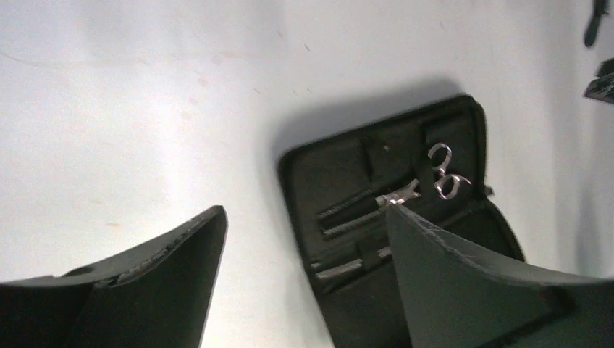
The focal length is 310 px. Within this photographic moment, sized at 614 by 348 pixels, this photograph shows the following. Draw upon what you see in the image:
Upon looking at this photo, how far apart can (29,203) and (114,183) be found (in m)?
0.045

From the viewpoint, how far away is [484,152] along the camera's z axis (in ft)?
1.040

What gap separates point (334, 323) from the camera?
0.252 m

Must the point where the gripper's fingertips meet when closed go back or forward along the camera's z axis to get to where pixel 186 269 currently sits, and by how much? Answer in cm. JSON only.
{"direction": "back", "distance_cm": 4.7}

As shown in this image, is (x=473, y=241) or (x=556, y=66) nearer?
(x=473, y=241)

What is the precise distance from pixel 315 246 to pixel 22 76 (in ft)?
0.713

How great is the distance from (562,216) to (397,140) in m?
0.295

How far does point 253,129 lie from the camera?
234 millimetres

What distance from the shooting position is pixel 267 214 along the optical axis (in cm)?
24.2

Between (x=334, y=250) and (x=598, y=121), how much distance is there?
43.2 centimetres

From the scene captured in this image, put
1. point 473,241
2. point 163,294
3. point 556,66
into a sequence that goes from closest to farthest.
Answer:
point 163,294 → point 473,241 → point 556,66

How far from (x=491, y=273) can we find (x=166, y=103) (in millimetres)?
209

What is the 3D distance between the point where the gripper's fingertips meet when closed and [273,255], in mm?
110

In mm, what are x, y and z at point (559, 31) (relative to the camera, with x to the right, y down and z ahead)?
(307, -175, 379)

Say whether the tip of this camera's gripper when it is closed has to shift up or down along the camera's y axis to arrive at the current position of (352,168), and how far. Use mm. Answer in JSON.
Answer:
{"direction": "up", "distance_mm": 24}

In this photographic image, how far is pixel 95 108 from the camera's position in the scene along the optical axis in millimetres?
194

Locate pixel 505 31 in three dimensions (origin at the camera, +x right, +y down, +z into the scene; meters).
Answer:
(0.217, -0.158, 0.341)

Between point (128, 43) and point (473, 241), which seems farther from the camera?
point (473, 241)

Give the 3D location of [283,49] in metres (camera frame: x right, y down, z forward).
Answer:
(-0.020, -0.096, 0.241)

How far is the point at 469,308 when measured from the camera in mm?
74

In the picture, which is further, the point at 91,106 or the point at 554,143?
the point at 554,143

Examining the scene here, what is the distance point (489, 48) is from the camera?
13.06 inches

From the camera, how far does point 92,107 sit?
0.634 feet

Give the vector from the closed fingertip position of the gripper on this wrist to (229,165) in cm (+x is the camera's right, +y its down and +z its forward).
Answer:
(-5.7, -2.5, 8.0)

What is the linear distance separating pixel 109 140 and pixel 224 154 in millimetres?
73

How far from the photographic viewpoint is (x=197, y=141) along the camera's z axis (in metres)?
0.219

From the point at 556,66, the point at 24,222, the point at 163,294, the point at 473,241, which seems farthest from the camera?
the point at 556,66
